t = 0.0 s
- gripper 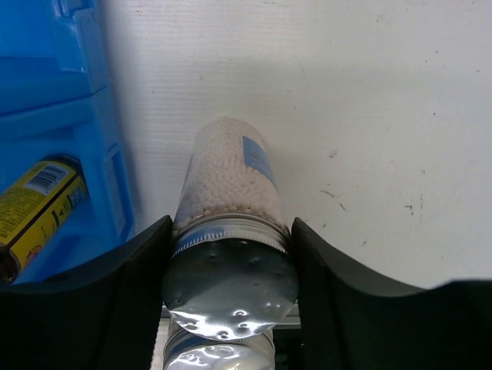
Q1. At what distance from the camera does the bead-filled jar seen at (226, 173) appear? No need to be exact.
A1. It's 16 centimeters away.

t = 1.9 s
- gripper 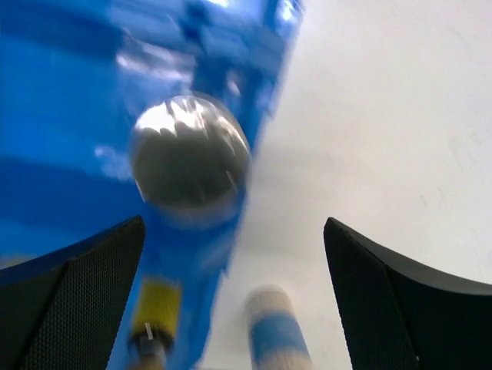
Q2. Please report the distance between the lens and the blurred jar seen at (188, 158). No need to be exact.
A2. Its depth is about 15 centimeters.

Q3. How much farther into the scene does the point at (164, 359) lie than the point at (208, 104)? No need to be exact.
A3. About 7 centimeters further away.

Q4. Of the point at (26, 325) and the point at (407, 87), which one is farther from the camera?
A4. Farther: the point at (407, 87)

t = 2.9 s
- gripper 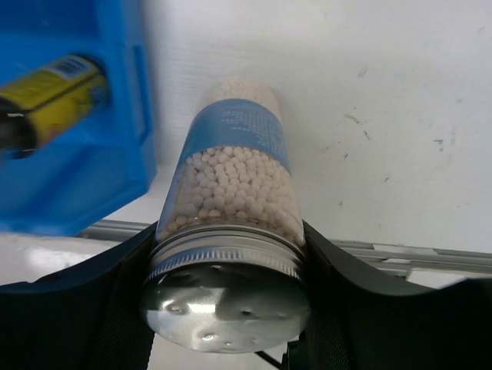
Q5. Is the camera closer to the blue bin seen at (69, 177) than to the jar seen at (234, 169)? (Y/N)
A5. N

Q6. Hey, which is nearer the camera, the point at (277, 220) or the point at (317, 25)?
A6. The point at (277, 220) is nearer.

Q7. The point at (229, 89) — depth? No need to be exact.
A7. About 21 centimeters from the camera.

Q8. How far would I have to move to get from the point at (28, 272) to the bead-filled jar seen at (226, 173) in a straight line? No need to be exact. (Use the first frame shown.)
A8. Looks like 20 centimeters.

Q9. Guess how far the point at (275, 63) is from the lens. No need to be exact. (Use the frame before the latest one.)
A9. 28 centimeters or so.

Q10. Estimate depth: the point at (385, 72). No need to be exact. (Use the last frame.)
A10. 24 centimeters or so.

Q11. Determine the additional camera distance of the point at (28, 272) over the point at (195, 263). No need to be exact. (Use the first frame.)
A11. Depth difference is 12 centimeters.

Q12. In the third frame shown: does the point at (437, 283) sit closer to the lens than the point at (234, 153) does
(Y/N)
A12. N

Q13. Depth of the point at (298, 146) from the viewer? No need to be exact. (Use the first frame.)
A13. It's 25 centimeters away.

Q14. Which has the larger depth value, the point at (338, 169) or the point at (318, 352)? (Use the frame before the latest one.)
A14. I think the point at (318, 352).

